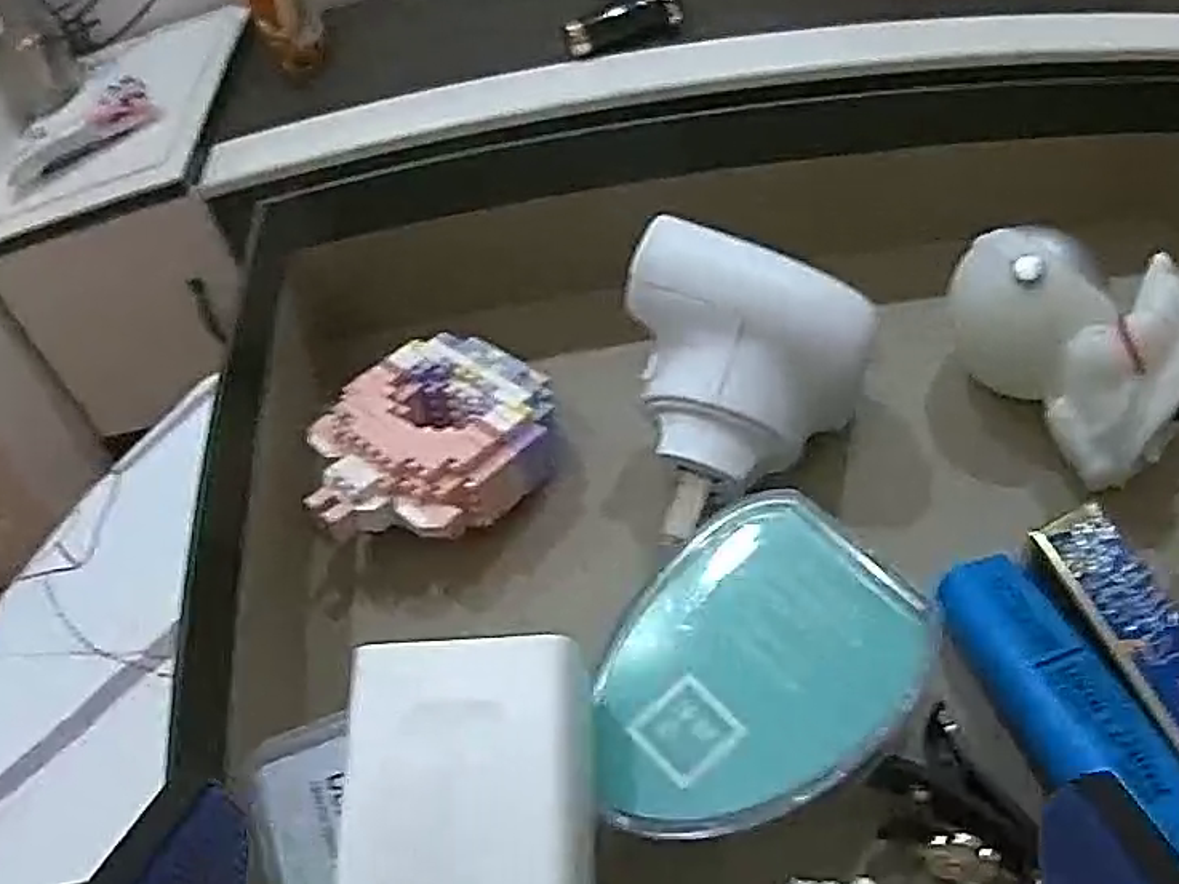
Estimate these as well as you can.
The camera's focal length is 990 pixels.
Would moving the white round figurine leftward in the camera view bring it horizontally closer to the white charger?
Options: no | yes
yes

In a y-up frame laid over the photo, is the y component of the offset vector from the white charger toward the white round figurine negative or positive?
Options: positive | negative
positive

